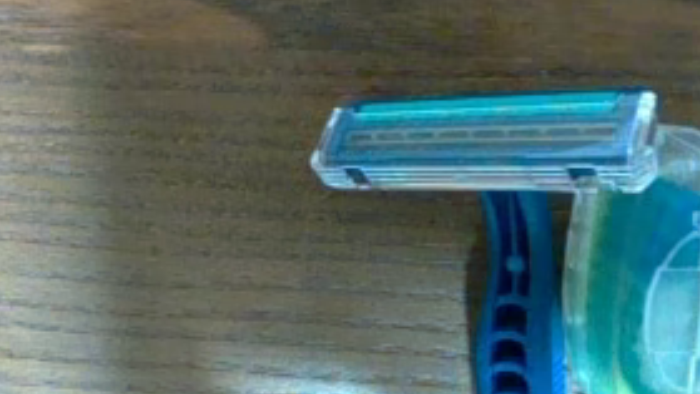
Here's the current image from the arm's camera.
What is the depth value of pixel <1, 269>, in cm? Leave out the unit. 12.2
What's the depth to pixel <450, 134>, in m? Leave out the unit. 0.101
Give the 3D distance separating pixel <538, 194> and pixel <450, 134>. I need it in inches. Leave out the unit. 0.7
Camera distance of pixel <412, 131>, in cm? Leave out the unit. 10.4
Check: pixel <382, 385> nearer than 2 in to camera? no
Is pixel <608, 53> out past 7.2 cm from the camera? yes
